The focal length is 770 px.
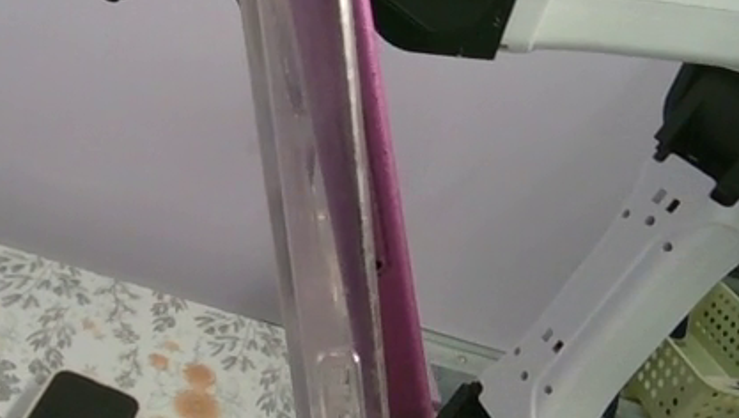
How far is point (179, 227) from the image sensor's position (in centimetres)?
77.5

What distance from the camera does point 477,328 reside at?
0.89 metres

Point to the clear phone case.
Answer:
(319, 153)

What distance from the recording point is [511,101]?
30.25 inches

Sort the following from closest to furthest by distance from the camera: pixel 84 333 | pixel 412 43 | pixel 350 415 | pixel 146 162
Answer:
pixel 350 415 < pixel 412 43 < pixel 84 333 < pixel 146 162

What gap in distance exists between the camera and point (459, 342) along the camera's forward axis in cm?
88.6

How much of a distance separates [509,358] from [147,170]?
40.3cm

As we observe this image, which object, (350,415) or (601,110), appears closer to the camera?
(350,415)

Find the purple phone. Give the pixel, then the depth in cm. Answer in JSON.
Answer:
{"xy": [397, 296], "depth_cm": 8.5}

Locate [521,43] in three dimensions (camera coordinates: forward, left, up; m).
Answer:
(0.321, -0.058, 0.065)

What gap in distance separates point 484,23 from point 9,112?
55.3cm

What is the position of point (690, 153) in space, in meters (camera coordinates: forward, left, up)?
(0.459, -0.171, 0.030)

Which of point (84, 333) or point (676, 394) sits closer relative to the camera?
point (84, 333)

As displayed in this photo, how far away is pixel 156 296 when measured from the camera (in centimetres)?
72.9

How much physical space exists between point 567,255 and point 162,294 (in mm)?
429

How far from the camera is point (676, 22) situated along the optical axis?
35.3 cm

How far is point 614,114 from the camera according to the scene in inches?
31.10

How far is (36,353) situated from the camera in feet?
1.94

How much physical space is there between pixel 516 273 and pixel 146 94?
436 millimetres
